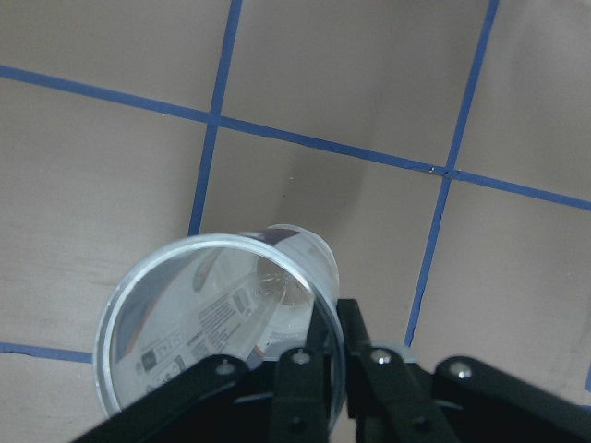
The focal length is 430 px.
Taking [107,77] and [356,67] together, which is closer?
[107,77]

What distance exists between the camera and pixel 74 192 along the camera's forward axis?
1.234 feet

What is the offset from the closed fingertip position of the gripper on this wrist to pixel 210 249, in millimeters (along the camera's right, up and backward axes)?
(-63, 22, -82)

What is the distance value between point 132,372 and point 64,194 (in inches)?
10.26

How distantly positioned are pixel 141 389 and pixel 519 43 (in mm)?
462

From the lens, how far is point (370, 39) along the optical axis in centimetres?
41.1

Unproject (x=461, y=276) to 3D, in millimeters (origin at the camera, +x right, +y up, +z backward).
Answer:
(164, -59, -448)

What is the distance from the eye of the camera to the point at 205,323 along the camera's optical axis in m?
0.23

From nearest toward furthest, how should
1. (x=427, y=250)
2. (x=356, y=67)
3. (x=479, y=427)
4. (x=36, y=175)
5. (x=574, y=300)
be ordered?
(x=479, y=427) < (x=36, y=175) < (x=356, y=67) < (x=427, y=250) < (x=574, y=300)

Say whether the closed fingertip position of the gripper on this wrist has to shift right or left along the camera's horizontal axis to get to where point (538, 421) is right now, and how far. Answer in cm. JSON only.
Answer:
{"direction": "right", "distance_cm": 3.7}

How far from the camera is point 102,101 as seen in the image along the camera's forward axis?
0.37 meters

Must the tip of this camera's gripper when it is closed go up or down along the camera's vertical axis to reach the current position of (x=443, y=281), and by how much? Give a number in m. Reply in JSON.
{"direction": "down", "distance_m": 0.024}

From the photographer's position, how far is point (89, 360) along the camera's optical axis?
39.0cm

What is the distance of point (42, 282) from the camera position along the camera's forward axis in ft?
1.24

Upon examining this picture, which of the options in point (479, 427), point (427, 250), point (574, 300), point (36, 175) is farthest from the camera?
point (574, 300)

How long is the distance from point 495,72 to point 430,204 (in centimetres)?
14.9

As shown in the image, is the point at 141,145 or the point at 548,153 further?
the point at 548,153

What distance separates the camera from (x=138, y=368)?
0.17m

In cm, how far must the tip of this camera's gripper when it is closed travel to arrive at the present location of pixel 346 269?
26.9

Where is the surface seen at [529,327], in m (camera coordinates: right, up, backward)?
(0.246, -0.117, -0.468)

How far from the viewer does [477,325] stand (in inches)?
17.97

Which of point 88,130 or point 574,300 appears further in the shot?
point 574,300

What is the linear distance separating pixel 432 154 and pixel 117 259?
0.32 metres

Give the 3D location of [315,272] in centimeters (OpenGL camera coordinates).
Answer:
(0.5, -2.0, -16.0)

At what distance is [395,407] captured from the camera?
0.09m

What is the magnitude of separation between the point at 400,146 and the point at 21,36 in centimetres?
34.7

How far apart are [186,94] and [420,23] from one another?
0.768 feet
